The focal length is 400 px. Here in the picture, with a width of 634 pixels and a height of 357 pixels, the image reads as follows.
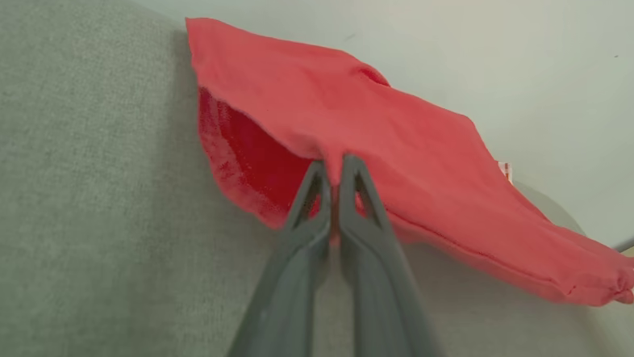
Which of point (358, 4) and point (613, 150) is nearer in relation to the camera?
point (358, 4)

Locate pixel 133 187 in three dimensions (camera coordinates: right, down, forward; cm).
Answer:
(-7.9, 0.4, 17.2)

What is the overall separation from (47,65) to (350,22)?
32.8cm

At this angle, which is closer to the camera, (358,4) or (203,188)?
(203,188)

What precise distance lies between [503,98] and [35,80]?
57.5cm

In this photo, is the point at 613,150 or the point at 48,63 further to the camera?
the point at 613,150

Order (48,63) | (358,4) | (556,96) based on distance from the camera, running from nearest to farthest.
(48,63), (358,4), (556,96)

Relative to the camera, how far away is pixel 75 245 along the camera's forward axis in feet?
0.466

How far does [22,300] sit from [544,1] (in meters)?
0.567

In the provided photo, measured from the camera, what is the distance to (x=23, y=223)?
13.6 cm

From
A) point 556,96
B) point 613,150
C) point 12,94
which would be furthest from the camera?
point 613,150

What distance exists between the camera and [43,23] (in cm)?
20.2

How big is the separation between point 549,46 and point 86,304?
59.7 cm

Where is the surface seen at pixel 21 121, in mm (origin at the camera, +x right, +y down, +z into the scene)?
(-119, -23, 158)

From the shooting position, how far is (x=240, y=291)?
0.173 meters

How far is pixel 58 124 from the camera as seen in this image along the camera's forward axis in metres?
0.168

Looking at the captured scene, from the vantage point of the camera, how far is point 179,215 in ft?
0.583

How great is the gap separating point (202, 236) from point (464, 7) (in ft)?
1.379

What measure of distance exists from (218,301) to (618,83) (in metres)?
0.710

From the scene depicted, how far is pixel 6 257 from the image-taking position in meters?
0.126

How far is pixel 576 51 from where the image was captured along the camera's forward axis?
52.9 cm

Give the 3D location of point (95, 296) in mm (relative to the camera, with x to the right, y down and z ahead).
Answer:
(-76, 40, 137)

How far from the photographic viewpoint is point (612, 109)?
2.103ft
